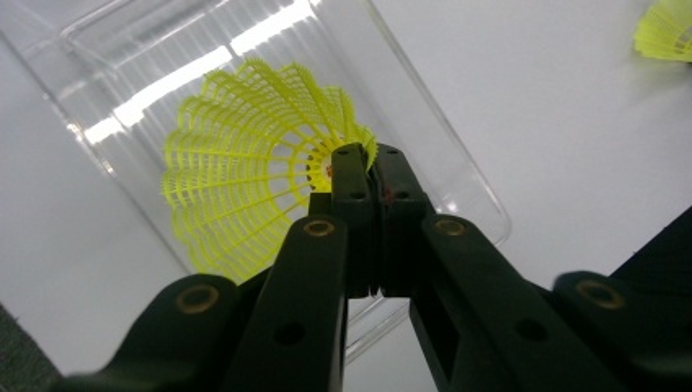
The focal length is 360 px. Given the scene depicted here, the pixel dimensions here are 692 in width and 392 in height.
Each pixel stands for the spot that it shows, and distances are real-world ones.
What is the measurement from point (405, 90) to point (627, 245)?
0.772ft

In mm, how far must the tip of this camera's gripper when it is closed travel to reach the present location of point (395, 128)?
166

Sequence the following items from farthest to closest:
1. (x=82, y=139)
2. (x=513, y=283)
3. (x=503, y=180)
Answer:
(x=503, y=180) → (x=82, y=139) → (x=513, y=283)

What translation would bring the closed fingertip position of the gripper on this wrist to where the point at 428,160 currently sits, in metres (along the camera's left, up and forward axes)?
(-0.058, 0.022, 0.161)

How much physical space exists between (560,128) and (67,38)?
14.27 inches

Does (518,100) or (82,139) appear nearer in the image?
(82,139)

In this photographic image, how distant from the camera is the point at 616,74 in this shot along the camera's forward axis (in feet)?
0.974

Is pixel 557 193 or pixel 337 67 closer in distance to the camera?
pixel 337 67

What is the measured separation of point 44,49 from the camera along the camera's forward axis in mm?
223

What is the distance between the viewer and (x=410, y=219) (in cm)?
8.7

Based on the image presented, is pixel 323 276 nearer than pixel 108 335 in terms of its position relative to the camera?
Yes

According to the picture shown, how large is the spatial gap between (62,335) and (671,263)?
21.56 inches

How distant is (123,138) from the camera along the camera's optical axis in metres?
0.232

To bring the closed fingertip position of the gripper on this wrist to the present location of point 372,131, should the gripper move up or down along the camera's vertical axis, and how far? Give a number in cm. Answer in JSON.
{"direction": "up", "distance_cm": 4.3}

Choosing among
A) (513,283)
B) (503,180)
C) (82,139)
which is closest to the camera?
(513,283)

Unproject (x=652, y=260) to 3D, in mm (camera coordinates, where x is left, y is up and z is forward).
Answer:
(-326, -68, 375)

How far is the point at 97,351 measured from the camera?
0.756 ft

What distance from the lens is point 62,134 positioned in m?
0.225

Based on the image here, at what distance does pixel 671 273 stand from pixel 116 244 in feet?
1.698

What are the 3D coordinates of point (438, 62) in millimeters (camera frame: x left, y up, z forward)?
(-70, 102, 269)

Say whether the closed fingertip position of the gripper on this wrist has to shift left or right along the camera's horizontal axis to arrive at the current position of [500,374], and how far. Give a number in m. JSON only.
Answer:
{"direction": "right", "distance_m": 0.017}

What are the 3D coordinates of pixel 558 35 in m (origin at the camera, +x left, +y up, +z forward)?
(-0.173, 0.132, 0.287)

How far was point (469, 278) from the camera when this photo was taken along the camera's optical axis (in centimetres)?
6.4

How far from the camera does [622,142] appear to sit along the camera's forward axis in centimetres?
30.0

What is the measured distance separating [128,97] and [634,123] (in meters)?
0.396

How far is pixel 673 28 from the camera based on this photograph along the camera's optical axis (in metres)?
0.296

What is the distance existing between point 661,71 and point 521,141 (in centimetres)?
14.9
